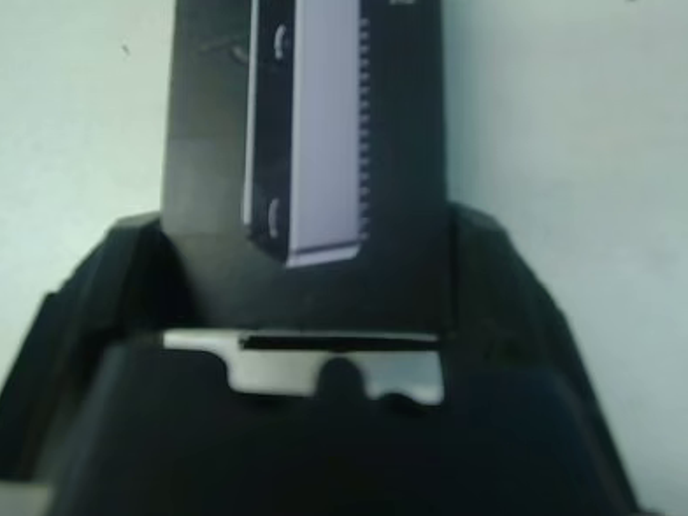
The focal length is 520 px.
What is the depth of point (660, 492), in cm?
12.0
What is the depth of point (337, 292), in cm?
9.7
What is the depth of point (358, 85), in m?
0.103
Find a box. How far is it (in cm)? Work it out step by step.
Position in the image: (306, 211)
Endpoints: (171, 86), (441, 86)
Apparent size = 441 − 171 = 270 px
True size ≈ 5.5 cm
Depth = focal length × true size / apparent size = 520 × 5.5 / 270 = 10.6 cm
